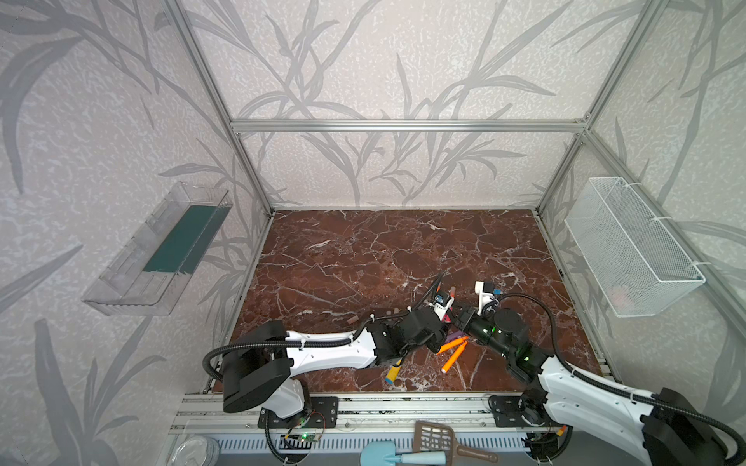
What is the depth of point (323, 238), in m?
1.142
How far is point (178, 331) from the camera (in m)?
0.768
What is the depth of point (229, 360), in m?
0.458
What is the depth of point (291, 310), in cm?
94.3
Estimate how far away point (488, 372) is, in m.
0.820
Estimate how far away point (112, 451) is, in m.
0.586
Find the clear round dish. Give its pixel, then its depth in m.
(194, 446), 0.661 m
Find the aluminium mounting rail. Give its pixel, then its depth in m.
(355, 411), 0.766 m
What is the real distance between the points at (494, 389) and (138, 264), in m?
0.938
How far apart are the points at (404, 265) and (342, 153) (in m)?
0.481
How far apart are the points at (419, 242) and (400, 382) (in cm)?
51.1
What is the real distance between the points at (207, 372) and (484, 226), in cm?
101.8
